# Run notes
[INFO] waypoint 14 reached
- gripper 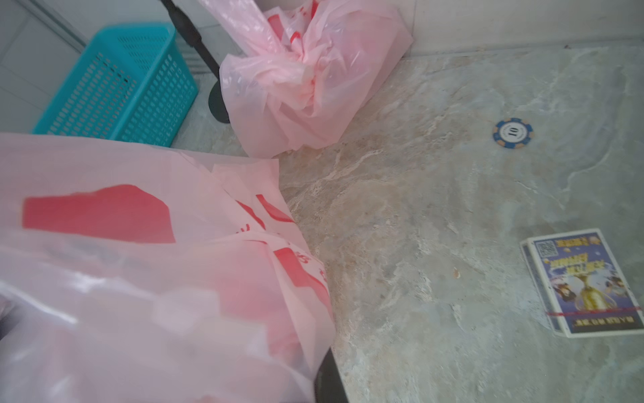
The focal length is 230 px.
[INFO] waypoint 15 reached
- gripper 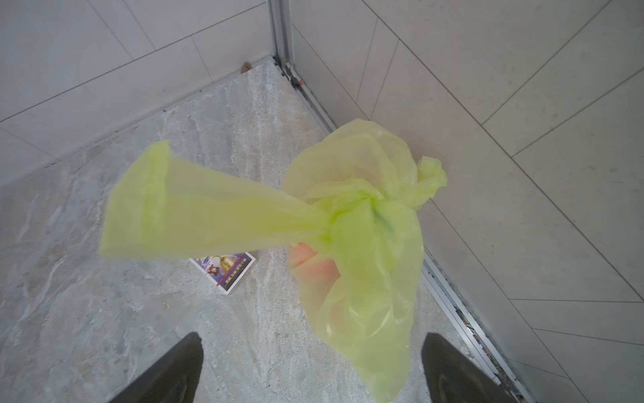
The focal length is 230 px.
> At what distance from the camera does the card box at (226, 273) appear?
It's roughly 32.4 centimetres from the lens.
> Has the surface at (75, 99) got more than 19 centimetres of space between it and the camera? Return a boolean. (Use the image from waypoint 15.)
True
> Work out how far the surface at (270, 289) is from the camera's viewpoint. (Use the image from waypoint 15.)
I'd say 33.6 centimetres.
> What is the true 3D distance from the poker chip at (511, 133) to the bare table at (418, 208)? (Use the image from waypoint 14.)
Around 15.1 centimetres, point to point.
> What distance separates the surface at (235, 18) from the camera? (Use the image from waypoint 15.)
38.8 centimetres, roughly.
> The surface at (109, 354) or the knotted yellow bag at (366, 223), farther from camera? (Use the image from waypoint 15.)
The surface at (109, 354), by depth.
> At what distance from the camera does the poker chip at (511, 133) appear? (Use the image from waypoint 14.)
29.2 centimetres or so.
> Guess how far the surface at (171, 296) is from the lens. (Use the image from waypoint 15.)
Close to 33.3 centimetres.
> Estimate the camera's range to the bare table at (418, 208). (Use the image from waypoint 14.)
29.7 centimetres, roughly.
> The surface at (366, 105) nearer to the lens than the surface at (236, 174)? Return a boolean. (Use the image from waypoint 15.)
True
